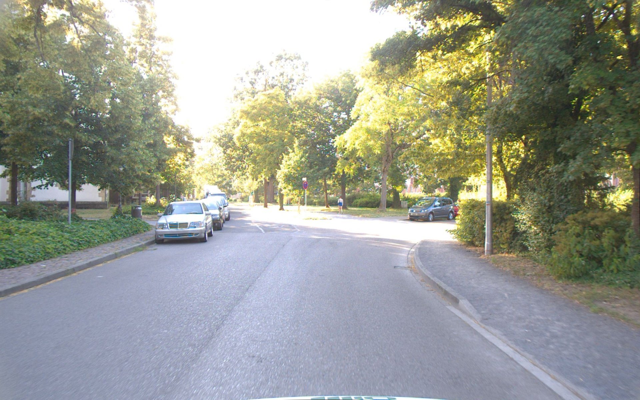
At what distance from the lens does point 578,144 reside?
29.8ft

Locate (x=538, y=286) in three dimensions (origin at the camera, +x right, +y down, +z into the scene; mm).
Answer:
(3520, 1415, 8890)

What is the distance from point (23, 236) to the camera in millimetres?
13448

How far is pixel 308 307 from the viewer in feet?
25.2

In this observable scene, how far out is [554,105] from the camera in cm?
1030

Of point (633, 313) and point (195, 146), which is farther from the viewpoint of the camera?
point (195, 146)

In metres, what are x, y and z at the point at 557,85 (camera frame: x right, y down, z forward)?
(4.17, -1.90, 9.66)

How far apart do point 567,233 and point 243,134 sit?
5455 cm

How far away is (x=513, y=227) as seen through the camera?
13248mm

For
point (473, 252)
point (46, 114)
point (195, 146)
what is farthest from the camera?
point (195, 146)

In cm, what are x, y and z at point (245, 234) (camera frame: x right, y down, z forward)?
(-346, 154, 2321)

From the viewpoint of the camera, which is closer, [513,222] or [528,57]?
[528,57]

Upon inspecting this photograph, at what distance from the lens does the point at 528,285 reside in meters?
9.18

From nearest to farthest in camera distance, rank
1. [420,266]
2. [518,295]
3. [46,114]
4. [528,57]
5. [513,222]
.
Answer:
[528,57] → [518,295] → [420,266] → [513,222] → [46,114]

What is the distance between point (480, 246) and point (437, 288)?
6200 mm

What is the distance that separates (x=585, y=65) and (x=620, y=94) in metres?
0.75

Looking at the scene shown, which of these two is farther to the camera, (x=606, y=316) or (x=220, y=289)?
(x=220, y=289)

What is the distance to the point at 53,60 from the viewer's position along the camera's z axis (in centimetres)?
1577

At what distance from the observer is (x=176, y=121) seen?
40667 mm

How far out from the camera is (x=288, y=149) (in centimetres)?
5940

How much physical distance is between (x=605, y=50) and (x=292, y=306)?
618 centimetres

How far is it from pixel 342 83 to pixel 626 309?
5211cm

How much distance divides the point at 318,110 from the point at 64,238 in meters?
48.1
